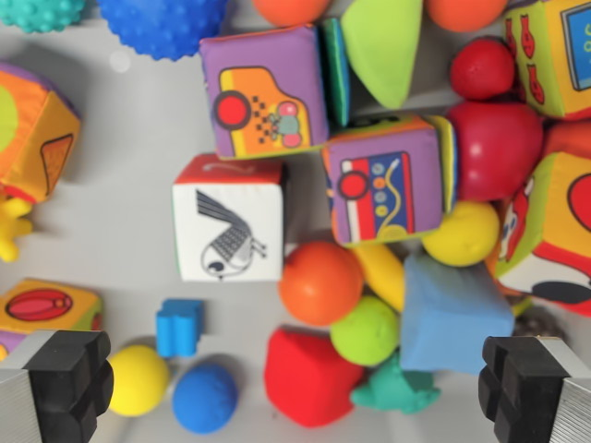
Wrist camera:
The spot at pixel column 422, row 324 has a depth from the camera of 0.356 m.
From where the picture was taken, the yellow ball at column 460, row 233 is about 0.366 m away.
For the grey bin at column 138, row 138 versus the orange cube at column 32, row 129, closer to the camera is the orange cube.
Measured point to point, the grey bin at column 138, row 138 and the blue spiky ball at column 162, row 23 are 0.121 m apart.
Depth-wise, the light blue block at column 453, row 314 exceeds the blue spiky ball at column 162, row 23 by 0.050 m.
